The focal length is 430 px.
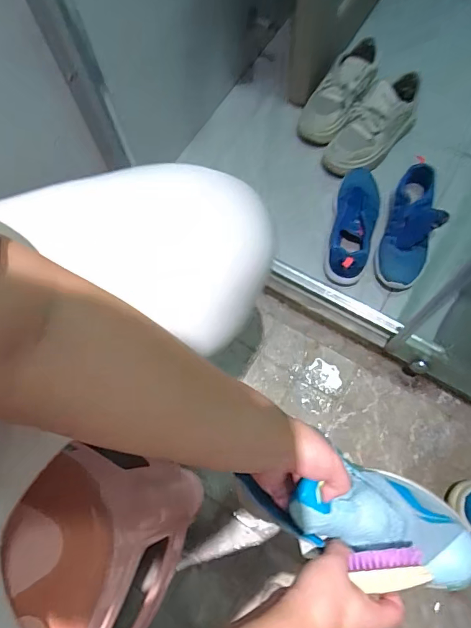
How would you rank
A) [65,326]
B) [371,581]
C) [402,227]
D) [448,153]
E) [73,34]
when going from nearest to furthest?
[65,326], [371,581], [73,34], [402,227], [448,153]

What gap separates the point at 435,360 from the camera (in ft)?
2.517

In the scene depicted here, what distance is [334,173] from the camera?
3.281 feet

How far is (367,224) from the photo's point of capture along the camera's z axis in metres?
0.870

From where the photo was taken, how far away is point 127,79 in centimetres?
90.4

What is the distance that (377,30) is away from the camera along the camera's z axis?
1.130 metres

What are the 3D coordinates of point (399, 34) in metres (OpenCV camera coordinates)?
(0.432, -0.737, 1.133)

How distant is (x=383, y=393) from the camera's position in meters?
0.836

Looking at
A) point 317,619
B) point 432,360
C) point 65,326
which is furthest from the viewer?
point 432,360

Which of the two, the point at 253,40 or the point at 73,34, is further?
the point at 253,40

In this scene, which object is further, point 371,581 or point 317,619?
point 371,581

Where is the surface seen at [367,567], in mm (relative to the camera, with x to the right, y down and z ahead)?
(127, 244, 414)

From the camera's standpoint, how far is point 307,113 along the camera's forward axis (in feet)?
3.341

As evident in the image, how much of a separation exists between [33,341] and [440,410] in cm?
80.4

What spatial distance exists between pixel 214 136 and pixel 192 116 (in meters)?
0.090

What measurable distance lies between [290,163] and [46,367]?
0.904m

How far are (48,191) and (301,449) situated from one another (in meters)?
0.314

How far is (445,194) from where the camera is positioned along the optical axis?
39.47 inches

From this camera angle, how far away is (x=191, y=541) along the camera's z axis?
2.459 feet

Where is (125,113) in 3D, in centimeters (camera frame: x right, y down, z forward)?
(-25.0, -45.6, 97.8)

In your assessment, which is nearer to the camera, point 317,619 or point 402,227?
point 317,619

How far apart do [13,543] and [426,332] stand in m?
0.755

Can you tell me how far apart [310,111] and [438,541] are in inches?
35.86
